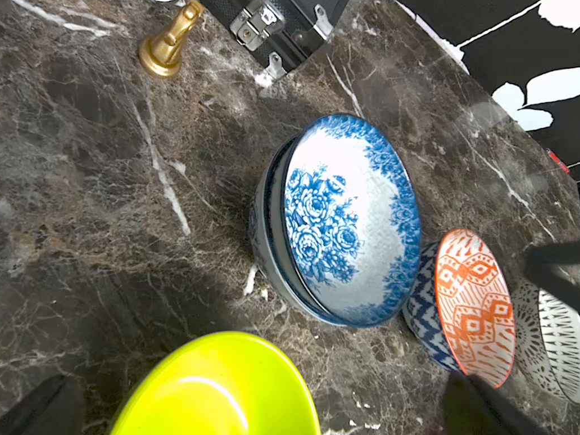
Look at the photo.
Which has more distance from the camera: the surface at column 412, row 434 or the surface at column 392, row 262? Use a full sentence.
Comparing how far the surface at column 392, row 262 and the surface at column 412, row 434 are from the camera, the farther is the surface at column 412, row 434.
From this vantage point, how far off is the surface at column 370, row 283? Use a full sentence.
The surface at column 370, row 283 appears at a camera distance of 25.8 cm.
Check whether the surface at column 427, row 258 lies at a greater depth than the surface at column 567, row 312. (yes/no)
No.
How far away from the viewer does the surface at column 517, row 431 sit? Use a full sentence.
The distance between the lens and the surface at column 517, row 431 is 7.9 cm.
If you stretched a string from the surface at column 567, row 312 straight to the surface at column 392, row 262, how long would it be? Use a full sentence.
Between the surface at column 567, row 312 and the surface at column 392, row 262, the distance is 31.2 cm.
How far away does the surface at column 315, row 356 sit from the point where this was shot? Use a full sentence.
The surface at column 315, row 356 sits 28.4 cm from the camera.
